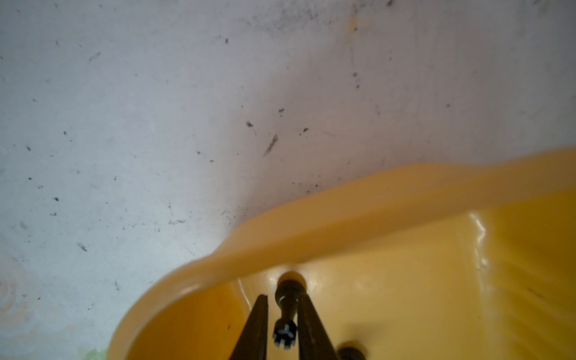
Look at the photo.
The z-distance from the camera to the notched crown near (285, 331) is 8.7 cm.
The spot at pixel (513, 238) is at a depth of 8.7 cm.
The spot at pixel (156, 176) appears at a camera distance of 11.1 cm.
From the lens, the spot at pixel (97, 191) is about 11.6 cm away.
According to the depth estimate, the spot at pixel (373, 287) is 11.1 cm from the camera.
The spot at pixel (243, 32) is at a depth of 9.0 cm.
